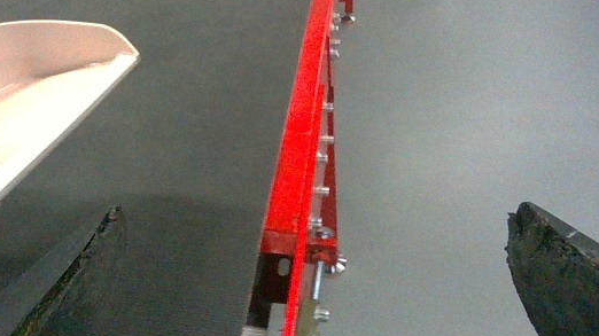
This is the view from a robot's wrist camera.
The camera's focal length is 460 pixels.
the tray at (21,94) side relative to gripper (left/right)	Left.
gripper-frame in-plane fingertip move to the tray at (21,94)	Left 22 cm; down 12 cm.
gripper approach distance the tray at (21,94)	26 cm.
